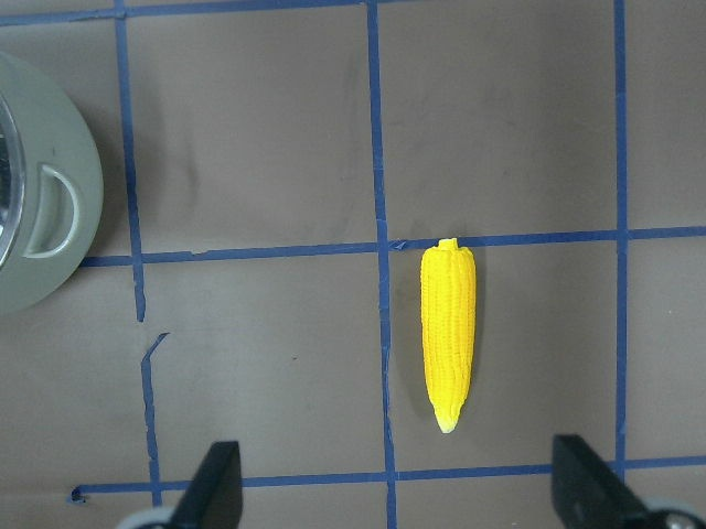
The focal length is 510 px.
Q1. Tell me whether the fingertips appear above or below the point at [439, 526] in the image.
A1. above

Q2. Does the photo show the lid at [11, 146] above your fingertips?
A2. yes

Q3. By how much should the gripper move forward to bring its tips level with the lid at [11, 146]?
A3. 8.6 in

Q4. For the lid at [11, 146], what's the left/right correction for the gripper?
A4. left 10.3 in

